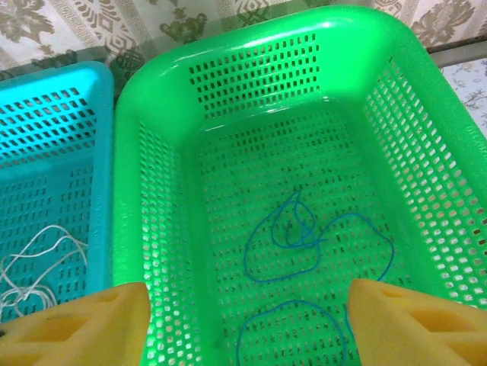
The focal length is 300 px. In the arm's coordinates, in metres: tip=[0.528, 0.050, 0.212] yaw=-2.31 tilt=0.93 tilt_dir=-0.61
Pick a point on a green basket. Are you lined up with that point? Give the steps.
Green basket: pixel (163, 99)
Where the gripper would land, going straight down: (284, 321)
Gap right in the picture ~ -0.103 m
Gap up in the picture ~ 0.202 m
Picture right, in the arm's axes = (cos(yaw), sin(yaw)) = (cos(-2.31), sin(-2.31)) = (-0.674, -0.739)
Picture up, in the arm's axes = (-sin(yaw), cos(yaw)) = (0.739, -0.674)
Move = gap right * picture right + gap up * picture up = -0.103 * (-0.674, -0.739) + 0.202 * (0.739, -0.674) = (0.219, -0.060) m
New position = tip + move = (0.528, 0.050) + (0.219, -0.060) = (0.747, -0.010) m
Length of the move = sqrt(0.219**2 + (-0.060)**2) = 0.227 m
Lined up (within 0.02 m)? 0.227 >= 0.02, so no
